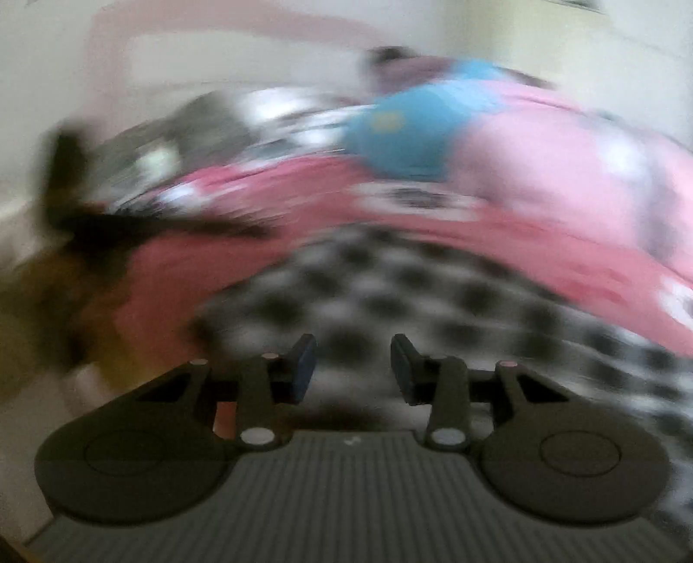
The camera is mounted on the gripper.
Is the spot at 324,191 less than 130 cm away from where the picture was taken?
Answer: yep
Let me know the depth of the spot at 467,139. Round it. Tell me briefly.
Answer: 57 cm.
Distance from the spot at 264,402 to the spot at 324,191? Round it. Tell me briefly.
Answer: Roughly 56 cm in a straight line.
